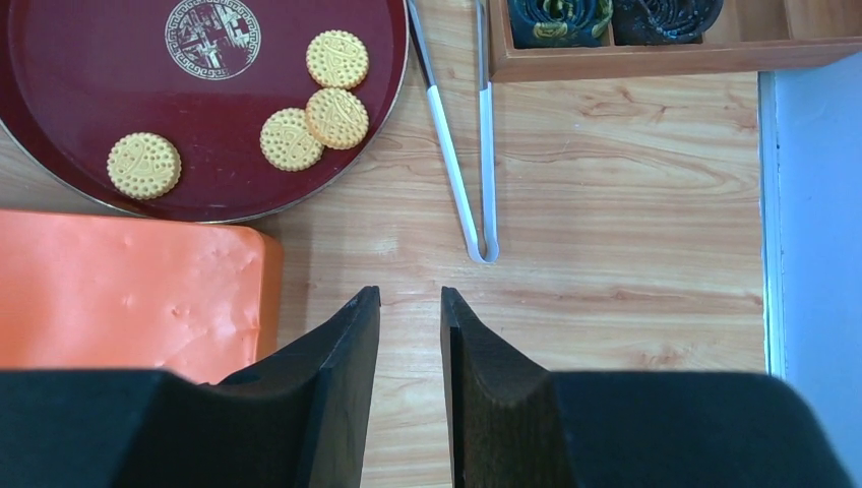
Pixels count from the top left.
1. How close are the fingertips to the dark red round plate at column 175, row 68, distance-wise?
Approx. 12.0 inches.
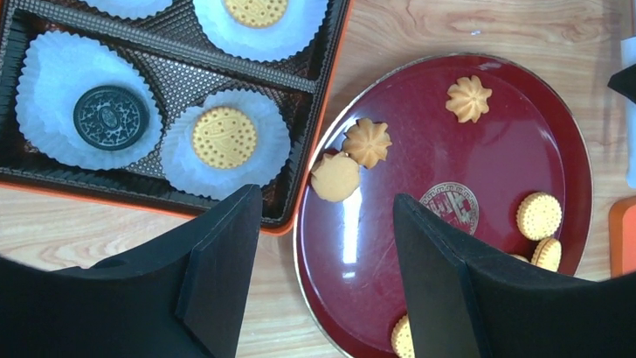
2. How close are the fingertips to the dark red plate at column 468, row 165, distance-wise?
Approx. 9.7 inches.
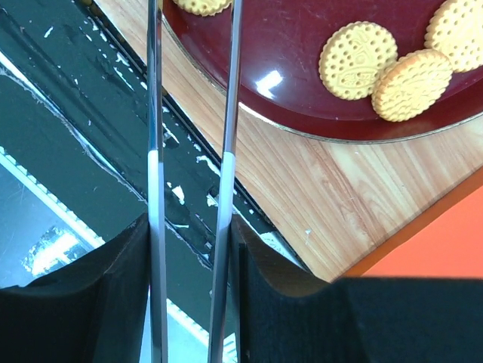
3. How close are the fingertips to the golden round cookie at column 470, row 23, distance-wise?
Approx. 8.3 inches.
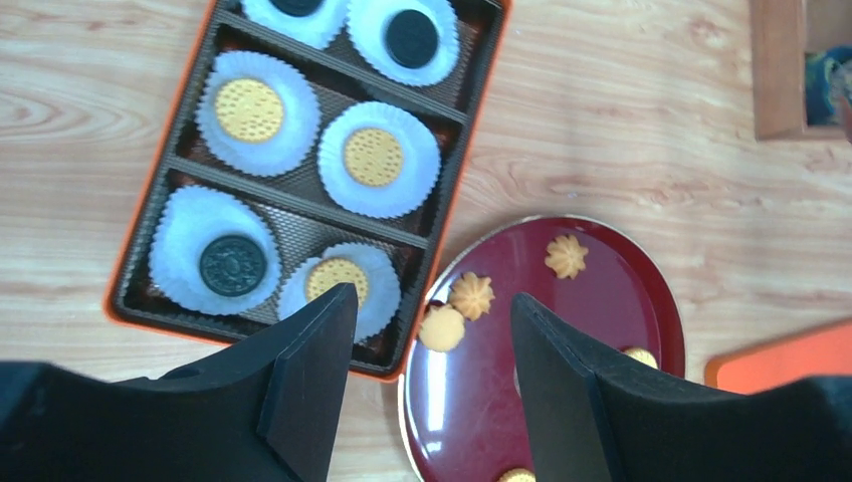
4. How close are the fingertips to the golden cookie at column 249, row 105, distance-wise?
Approx. 9.8 inches.
